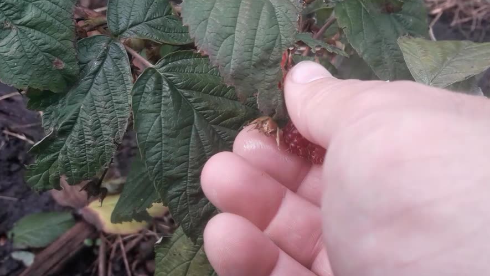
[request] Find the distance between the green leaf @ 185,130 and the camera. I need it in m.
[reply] 0.238 m.
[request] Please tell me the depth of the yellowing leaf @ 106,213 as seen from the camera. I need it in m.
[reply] 0.341 m.
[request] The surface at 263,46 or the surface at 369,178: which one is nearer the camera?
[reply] The surface at 369,178.
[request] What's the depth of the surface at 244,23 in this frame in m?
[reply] 0.213 m.
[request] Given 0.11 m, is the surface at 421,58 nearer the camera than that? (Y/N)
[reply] N.
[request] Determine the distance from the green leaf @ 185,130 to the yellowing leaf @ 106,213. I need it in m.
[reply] 0.130 m.
